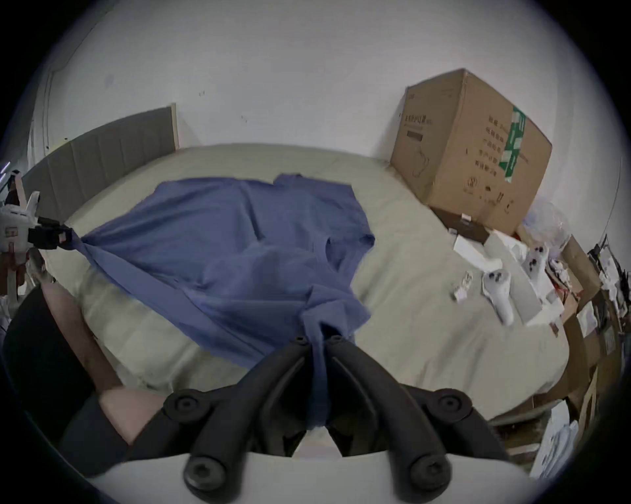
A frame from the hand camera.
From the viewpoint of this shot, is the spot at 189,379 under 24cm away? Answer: Yes
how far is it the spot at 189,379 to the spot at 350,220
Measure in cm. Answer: 37.1cm
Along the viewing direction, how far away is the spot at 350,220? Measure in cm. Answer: 37.2cm
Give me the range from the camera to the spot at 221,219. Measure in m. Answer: 0.325m
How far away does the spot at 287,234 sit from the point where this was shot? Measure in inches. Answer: 11.8in
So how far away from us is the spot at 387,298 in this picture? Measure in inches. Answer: 9.8in
